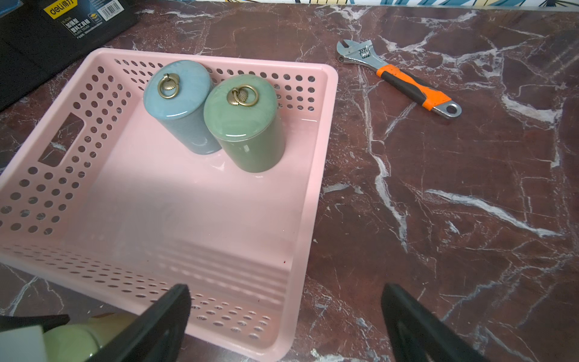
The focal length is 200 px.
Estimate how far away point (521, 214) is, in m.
0.225
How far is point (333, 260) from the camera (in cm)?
23.0
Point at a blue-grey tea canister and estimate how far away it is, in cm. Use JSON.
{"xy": [178, 89], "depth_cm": 21.7}
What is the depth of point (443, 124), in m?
0.274
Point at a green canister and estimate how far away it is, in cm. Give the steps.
Location: (240, 112)
Opposite edges: (210, 131), (278, 118)
Span in the image = √((278 − 210)² + (131 − 118)²) = 69 px
True span ≈ 7.1 cm
Depth = focal length × true span ÷ span in the image = 200 × 7.1 ÷ 69 = 20.6 cm
